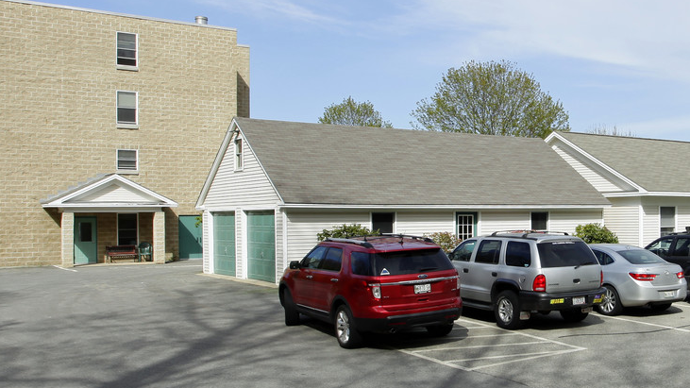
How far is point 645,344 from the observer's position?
41.8 ft

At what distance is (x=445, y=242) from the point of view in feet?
81.7

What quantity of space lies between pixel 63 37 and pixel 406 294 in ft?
101

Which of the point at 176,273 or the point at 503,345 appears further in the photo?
the point at 176,273

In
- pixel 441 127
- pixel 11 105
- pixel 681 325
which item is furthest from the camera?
pixel 441 127

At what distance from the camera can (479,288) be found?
15.6 meters

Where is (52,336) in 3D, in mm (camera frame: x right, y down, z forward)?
(-5444, 2674, 14956)

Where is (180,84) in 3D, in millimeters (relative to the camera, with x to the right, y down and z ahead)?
(-8503, -5770, 40539)

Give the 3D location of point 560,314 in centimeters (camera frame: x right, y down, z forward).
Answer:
(471, 265, 1599)

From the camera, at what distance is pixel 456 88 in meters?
53.1

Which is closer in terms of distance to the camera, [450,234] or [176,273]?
[450,234]

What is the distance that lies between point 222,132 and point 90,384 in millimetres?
31300

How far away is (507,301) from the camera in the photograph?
1474cm

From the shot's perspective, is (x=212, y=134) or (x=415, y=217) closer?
(x=415, y=217)

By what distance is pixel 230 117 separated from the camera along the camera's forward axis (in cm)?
4160

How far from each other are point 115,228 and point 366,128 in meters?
14.8

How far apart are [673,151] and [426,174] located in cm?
1476

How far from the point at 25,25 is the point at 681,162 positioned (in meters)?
31.3

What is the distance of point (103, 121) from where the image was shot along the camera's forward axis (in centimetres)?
3867

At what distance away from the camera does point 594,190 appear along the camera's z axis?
2983 centimetres

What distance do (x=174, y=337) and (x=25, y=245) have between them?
24993 mm

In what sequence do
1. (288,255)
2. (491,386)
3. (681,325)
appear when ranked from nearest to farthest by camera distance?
(491,386) → (681,325) → (288,255)

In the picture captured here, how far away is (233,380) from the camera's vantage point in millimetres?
10717
